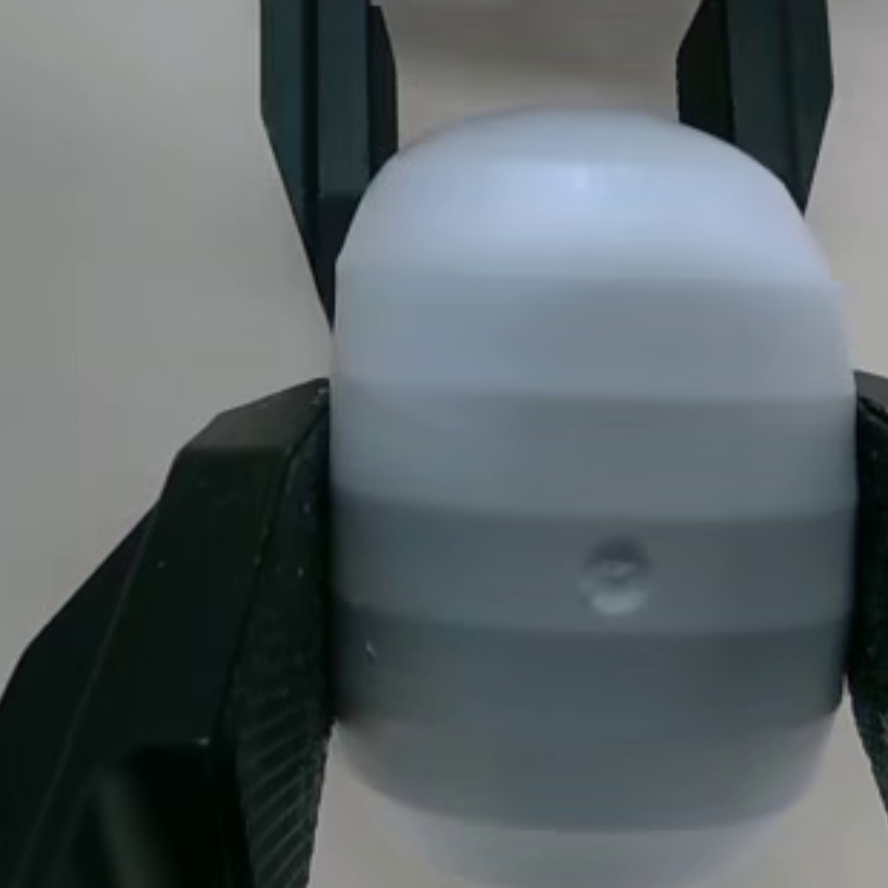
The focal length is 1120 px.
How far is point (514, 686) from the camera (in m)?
0.079
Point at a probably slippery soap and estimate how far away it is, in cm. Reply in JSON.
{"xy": [594, 376], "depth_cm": 7.8}
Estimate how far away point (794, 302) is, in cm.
8.2
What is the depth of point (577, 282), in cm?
7.8
